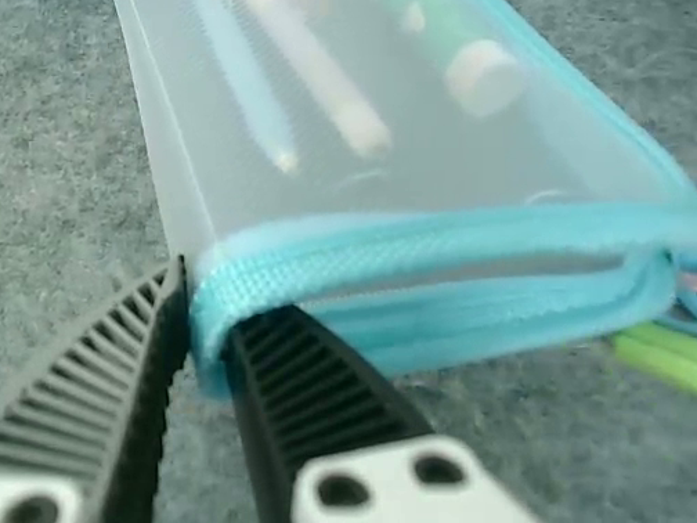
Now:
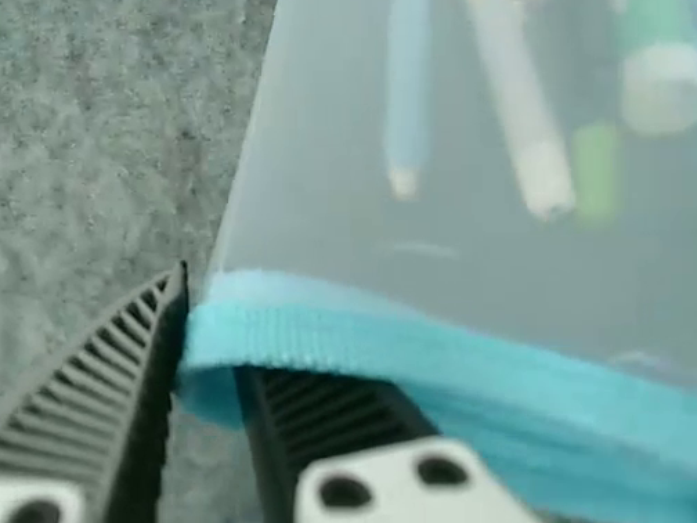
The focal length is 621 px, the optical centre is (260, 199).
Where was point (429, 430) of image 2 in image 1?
on the gripper
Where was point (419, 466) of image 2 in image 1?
on the gripper
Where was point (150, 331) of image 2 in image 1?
on the gripper
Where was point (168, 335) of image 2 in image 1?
on the gripper
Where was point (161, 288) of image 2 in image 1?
on the gripper
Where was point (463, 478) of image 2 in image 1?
on the gripper
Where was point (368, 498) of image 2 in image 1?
on the gripper
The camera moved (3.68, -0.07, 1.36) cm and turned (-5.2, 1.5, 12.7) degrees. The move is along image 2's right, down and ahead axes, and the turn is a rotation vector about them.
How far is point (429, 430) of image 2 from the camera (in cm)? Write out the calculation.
In image 1: it moves with the camera, so can't triangulate
Estimated depth ≈ 7.7 cm
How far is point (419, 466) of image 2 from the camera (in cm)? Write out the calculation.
In image 1: it moves with the camera, so can't triangulate
Estimated depth ≈ 7.0 cm
